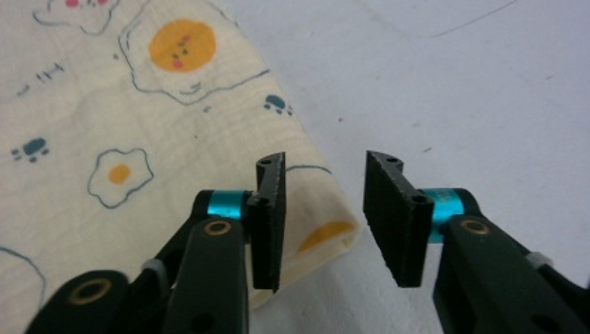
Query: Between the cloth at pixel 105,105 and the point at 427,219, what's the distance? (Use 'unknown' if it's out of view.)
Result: 0.160 m
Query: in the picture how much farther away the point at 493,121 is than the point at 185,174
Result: 0.021 m
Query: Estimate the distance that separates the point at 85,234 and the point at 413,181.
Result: 0.145 m
